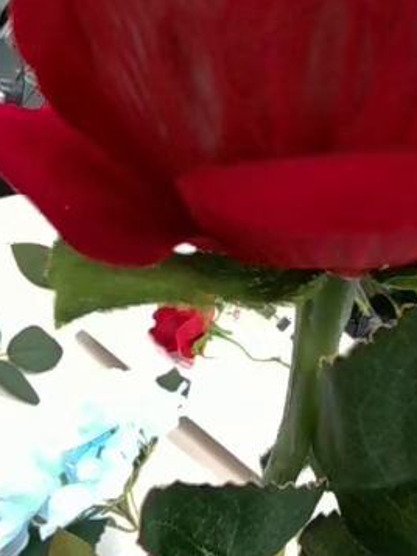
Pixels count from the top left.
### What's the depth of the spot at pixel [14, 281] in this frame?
Roughly 63.4 cm

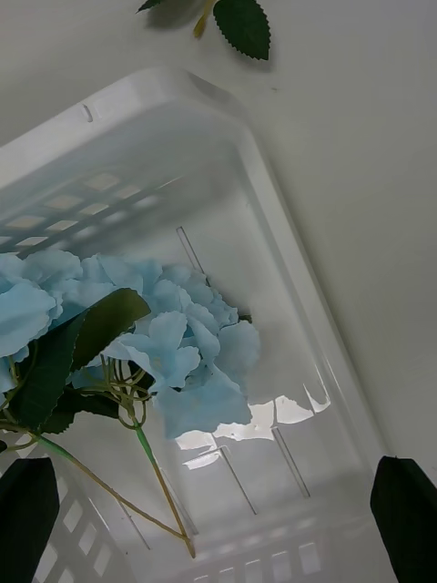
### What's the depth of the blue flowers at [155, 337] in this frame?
Roughly 18.3 cm

